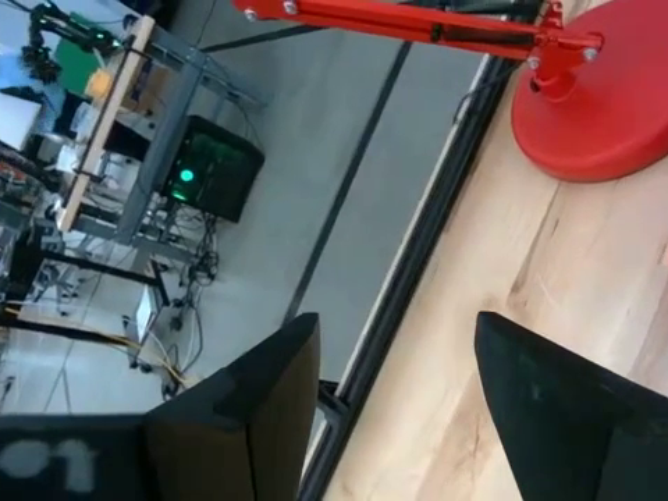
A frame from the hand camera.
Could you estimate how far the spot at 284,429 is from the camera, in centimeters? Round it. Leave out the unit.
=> 8
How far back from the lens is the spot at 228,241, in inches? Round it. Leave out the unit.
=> 111
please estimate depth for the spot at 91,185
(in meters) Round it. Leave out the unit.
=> 2.60
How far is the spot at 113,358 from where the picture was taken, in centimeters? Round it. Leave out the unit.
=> 341
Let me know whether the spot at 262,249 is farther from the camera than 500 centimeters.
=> No
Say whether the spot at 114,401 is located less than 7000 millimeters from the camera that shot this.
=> Yes
